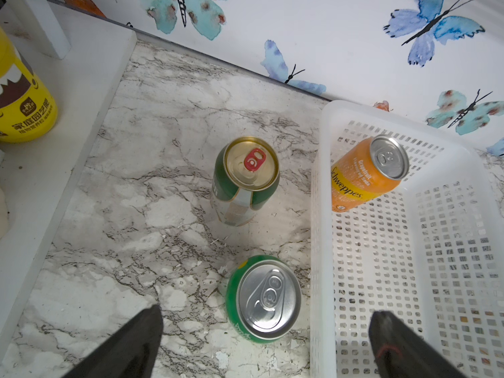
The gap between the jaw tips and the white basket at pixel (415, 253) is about 36 cm.
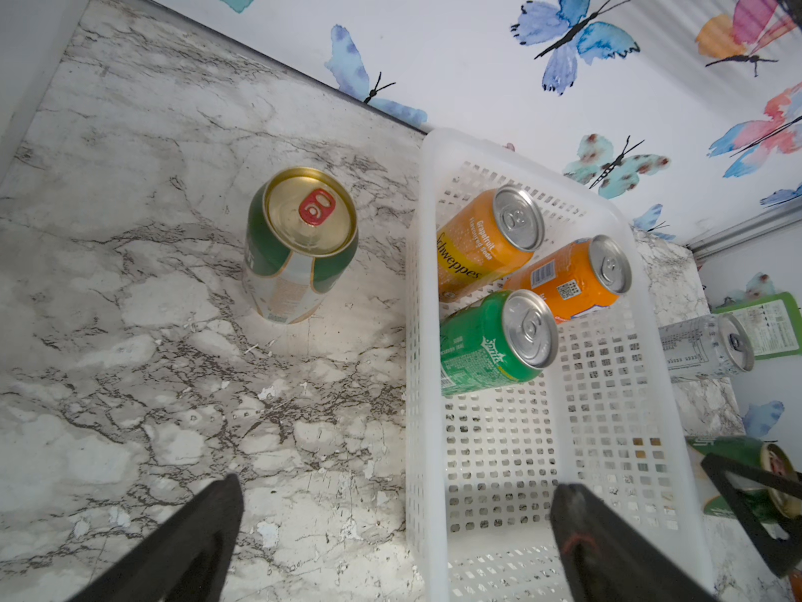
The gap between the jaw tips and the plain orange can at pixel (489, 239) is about 20 cm.
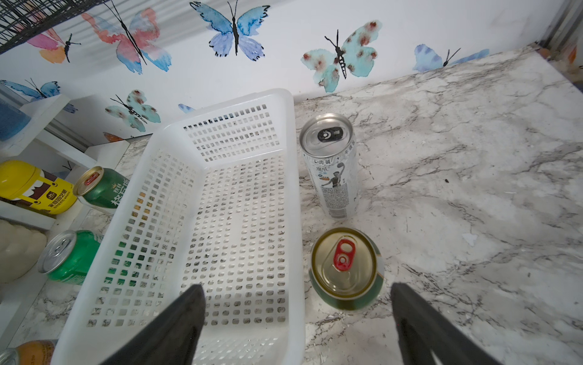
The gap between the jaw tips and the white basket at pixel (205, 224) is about 31 cm.
